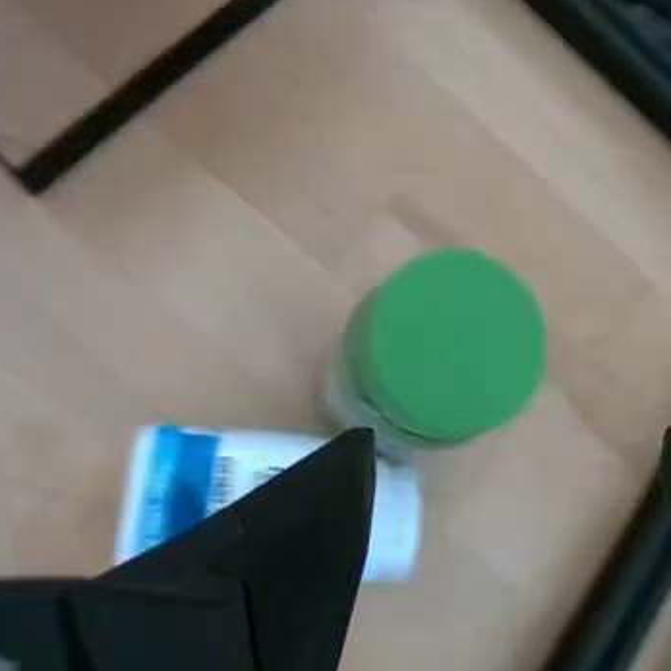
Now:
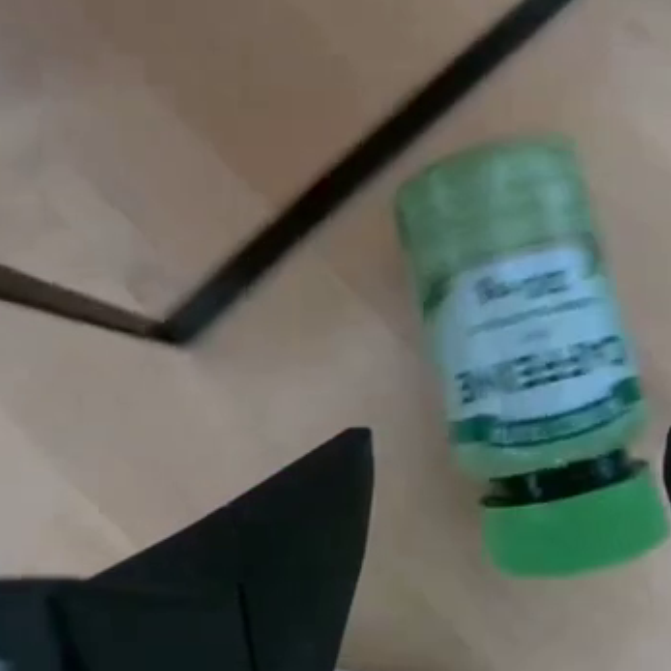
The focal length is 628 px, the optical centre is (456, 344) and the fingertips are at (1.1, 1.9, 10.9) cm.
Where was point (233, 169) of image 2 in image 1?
[68, 54]
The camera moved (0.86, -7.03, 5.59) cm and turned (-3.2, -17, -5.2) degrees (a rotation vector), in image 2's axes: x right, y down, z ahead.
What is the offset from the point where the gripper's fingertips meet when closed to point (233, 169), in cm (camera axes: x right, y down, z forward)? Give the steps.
In image 1: (68, 54)
Lens distortion: small
With the camera's turn undone = (68, 54) rotated by (3.2, 17, 5.2) degrees = (310, 24)
Disparity in y = 24 - 169 = -145 px
Pixels from centre = 24 - 344 = -320 px
Depth = (focal length * move down - pixels from centre * move ahead) / disparity = (628 * (-7.03) - (-320) * 5.59) / (-145) = (-4414.84 - (-1788.8)) / (-145) = -2626.04 / (-145) = 18.1 cm
Right of the camera = (x - centre x) * depth / focal length = (233 - 456) * 18.1 / 628 = -6.4 cm
Down from the camera = (y - centre y) * depth / focal length = (169 - 344) * 18.1 / 628 = -5.0 cm
Offset = (right, down, depth) - fingertips = (-6.4, -5.0, 18.1) - (1.1, 1.9, 10.9) = (-7.5, -6.9, 7.2) cm
Between the fingers? no
